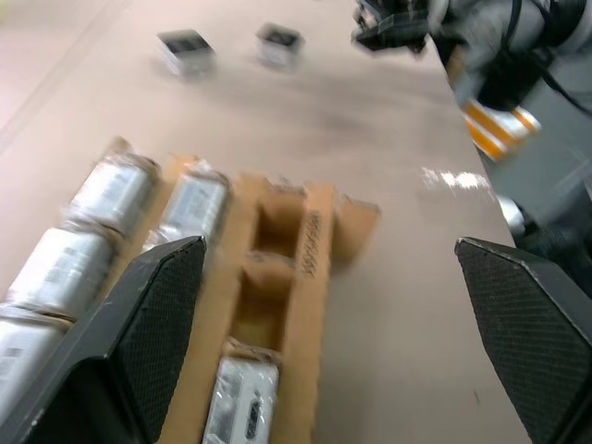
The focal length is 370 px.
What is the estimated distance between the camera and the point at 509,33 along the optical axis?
32.9 cm

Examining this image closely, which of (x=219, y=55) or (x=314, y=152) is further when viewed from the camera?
(x=219, y=55)

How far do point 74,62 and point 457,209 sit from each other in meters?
0.375

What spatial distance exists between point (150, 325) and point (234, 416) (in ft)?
0.282

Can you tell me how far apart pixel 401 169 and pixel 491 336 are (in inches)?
9.40

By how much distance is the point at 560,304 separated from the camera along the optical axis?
6.3 cm

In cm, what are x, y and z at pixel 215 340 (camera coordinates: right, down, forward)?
(-3.7, 5.2, 16.5)

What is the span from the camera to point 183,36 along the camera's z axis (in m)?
0.356

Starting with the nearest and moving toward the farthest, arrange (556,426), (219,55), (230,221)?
(556,426), (230,221), (219,55)

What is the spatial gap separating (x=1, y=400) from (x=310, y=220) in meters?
0.153

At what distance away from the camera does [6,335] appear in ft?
0.462

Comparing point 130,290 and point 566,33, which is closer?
point 130,290

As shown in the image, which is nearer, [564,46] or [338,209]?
[338,209]

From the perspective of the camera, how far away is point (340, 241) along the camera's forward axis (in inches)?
9.06

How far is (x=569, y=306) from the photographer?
0.063m

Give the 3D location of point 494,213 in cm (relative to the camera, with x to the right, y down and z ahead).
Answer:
(15.8, -1.0, 29.4)

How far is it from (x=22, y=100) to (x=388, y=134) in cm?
31.7

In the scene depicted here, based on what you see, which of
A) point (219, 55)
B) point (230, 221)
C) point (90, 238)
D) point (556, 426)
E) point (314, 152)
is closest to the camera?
point (556, 426)

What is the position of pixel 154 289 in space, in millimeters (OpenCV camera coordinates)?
(-28, 12, 70)

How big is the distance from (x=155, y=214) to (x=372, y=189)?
6.48 inches

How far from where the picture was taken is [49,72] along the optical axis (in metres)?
0.332

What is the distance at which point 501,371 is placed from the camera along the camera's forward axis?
8.1 centimetres

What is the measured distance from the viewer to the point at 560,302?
6.3 cm
